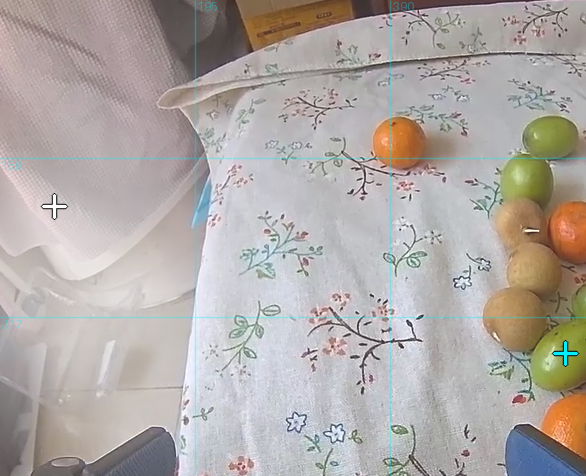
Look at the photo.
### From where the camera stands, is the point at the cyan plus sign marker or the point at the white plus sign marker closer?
The point at the cyan plus sign marker.

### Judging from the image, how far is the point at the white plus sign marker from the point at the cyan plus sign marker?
54.5 centimetres.

